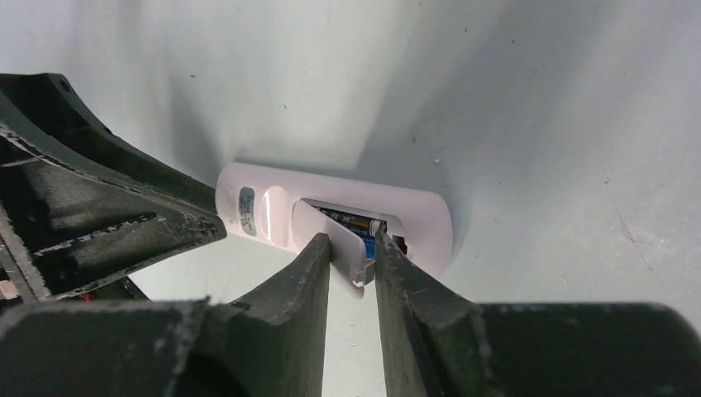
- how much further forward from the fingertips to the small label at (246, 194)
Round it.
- 4cm.
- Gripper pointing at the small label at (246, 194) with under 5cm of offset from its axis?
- No.
